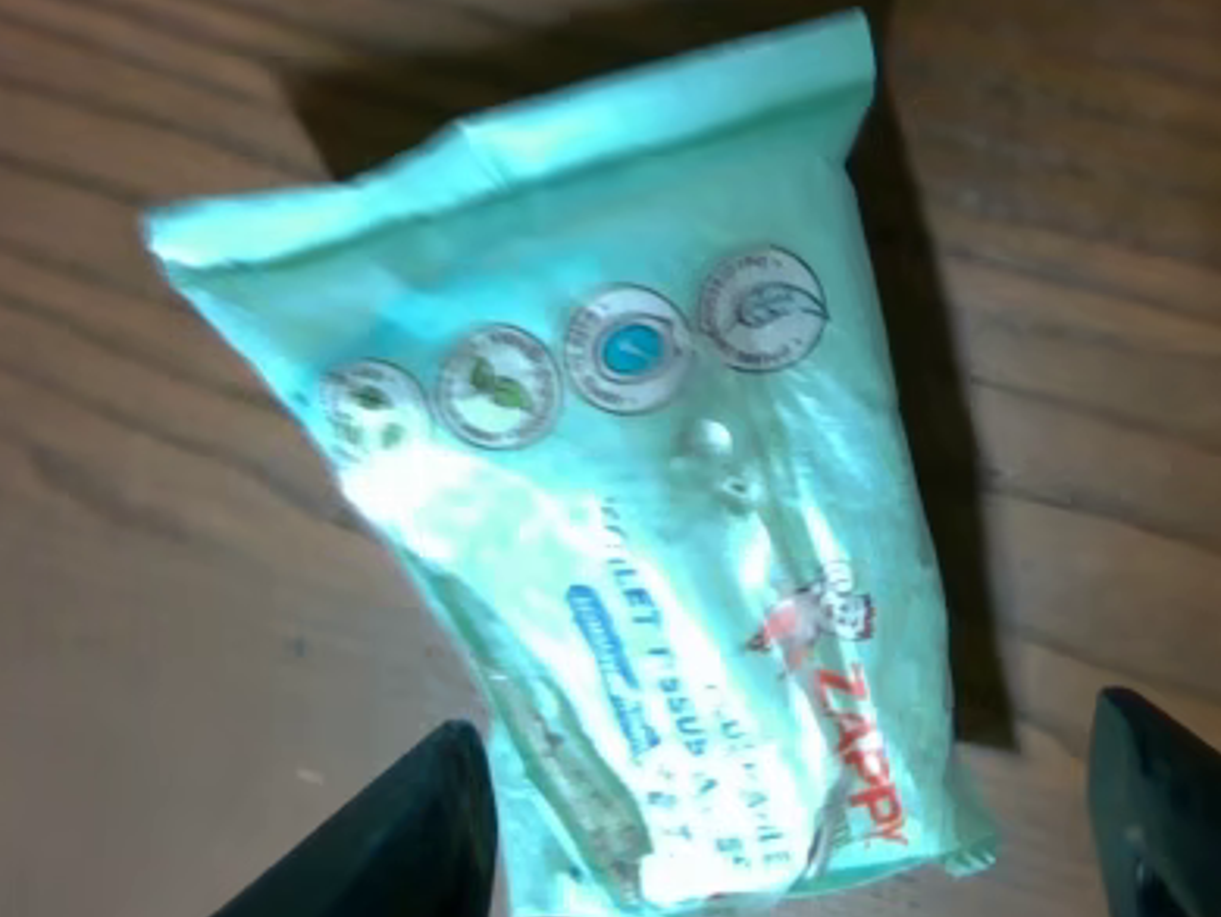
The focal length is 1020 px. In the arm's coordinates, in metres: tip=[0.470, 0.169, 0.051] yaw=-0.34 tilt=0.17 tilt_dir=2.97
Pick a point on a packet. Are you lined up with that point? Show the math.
Packet: at (552, 320)
Spot straight below the gripper: (806, 579)
Offset right in the image ≈ -0.029 m
Offset up in the image ≈ 0.033 m
Image right, in the arm's axes = (cos(yaw), sin(yaw)) = (cos(-0.34), sin(-0.34)) = (0.943, -0.333)
Image up, in the arm's axes = (-sin(yaw), cos(yaw)) = (0.333, 0.943)
Move = offset right * image right + offset up * image up = -0.029 * (0.943, -0.333) + 0.033 * (0.333, 0.943) = (-0.016, 0.041) m
Target = tip + move = (0.470, 0.169) + (-0.016, 0.041) = (0.454, 0.210) m
Distance to move = sqrt((-0.016)^2 + 0.041^2) = 0.044 m
Lined up (within 0.02 m)? 0.044 >= 0.02, so no
